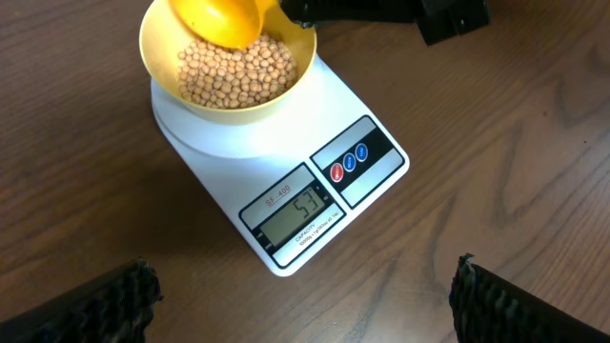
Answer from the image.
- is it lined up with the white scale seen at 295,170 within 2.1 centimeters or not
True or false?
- False.
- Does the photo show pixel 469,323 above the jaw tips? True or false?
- False.
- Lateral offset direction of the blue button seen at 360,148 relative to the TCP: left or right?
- Right.
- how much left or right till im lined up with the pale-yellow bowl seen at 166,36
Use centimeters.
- Left by 10.5 centimeters.
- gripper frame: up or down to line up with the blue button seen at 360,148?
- Down.
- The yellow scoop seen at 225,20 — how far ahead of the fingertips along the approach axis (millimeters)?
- Roughly 179 millimeters.
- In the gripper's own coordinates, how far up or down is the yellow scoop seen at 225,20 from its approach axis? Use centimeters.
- Up by 7.3 centimeters.
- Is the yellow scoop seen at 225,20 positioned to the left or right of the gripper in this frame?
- Left.
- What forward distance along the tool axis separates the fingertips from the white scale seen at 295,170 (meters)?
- Roughly 0.156 meters.
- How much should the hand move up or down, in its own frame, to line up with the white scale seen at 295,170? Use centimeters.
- Down by 3.7 centimeters.
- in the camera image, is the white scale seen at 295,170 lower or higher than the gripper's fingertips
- Higher.
